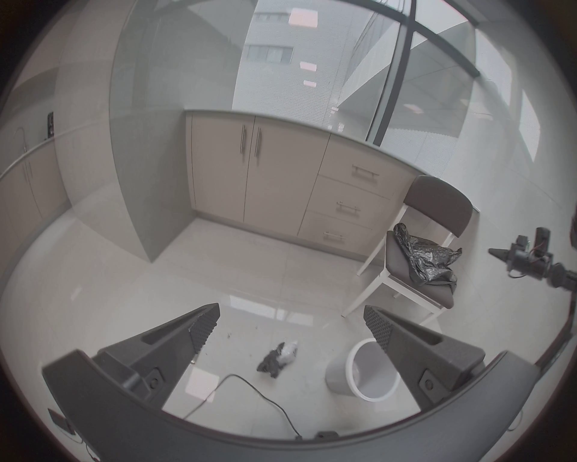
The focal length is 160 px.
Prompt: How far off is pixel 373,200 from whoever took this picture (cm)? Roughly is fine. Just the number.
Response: 81

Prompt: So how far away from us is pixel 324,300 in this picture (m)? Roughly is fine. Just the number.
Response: 0.83

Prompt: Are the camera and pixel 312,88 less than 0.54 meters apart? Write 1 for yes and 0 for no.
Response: 0

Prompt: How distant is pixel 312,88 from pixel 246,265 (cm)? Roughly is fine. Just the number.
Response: 131

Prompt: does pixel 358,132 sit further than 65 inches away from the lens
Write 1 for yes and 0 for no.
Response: 0

